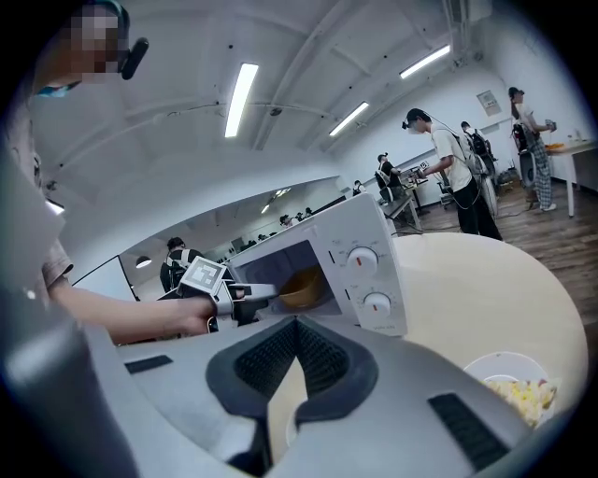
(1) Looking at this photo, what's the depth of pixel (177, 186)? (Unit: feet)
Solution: 7.0 ft
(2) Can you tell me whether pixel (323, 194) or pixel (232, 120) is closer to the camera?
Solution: pixel (232, 120)
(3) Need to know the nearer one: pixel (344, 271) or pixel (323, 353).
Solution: pixel (323, 353)
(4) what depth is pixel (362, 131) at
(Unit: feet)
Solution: 11.6 ft
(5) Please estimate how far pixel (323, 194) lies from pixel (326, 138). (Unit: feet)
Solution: 6.3 ft
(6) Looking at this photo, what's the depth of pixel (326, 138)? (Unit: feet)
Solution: 12.9 ft
